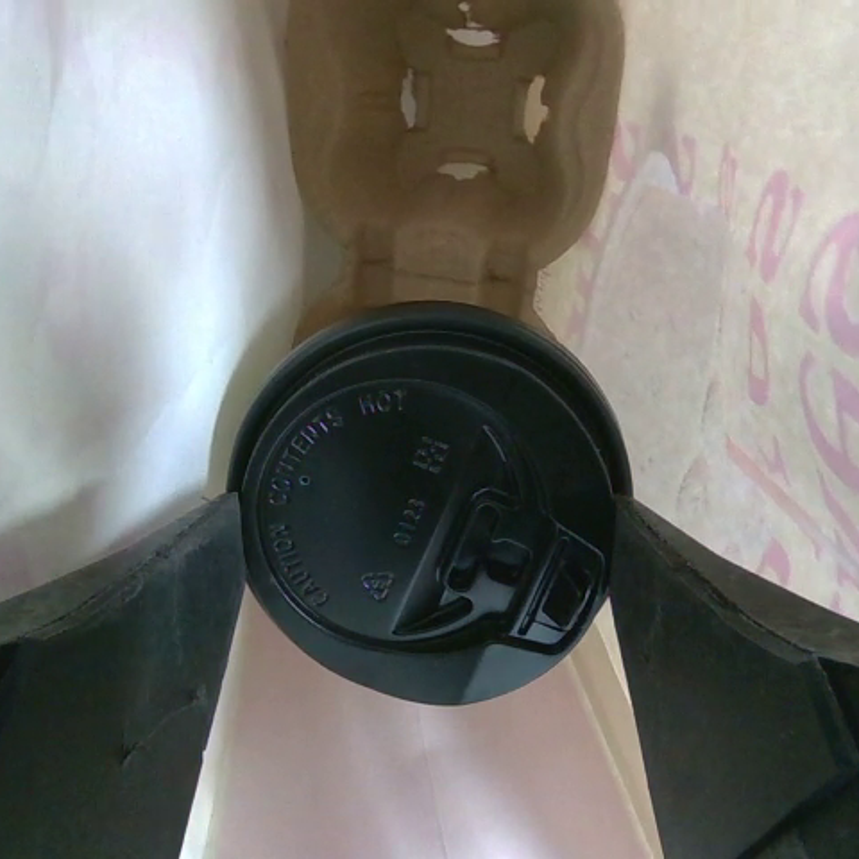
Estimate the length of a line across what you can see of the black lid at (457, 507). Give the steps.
Physical span ≈ 7.8 cm
Endpoints: (235, 456), (610, 542)
Span in pixels = sqrt((610 - 235)^2 + (542 - 456)^2) = 385 px
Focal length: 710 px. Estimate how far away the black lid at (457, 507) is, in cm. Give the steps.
Distance from the camera = focal length * physical span / span in pixels = 710 * 7.8 / 385 = 14.4 cm
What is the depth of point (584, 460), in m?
0.138
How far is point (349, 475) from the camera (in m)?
0.141
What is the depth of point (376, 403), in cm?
13.7
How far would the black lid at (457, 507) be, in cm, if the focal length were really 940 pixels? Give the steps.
Distance from the camera = focal length * physical span / span in pixels = 940 * 7.8 / 385 = 19.0 cm
